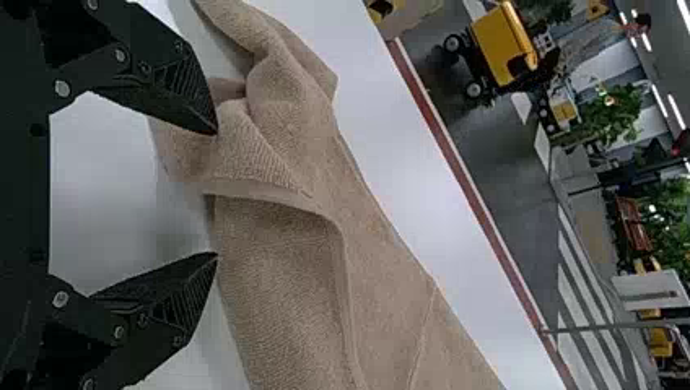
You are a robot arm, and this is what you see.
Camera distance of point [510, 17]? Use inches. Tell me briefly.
Point [510, 17] is at a depth of 133.5 in.
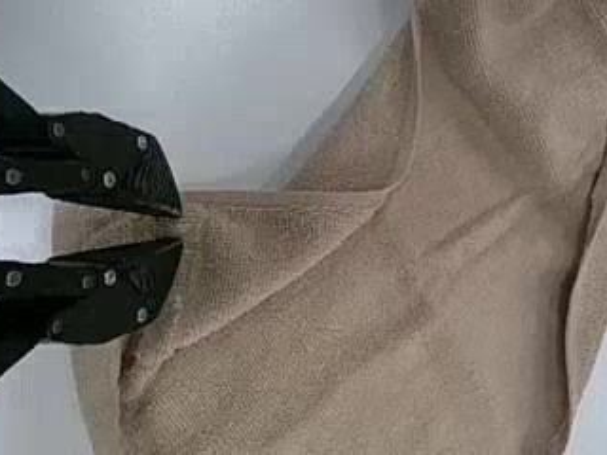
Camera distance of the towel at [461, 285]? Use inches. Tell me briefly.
The towel at [461, 285] is at a depth of 10.7 in.
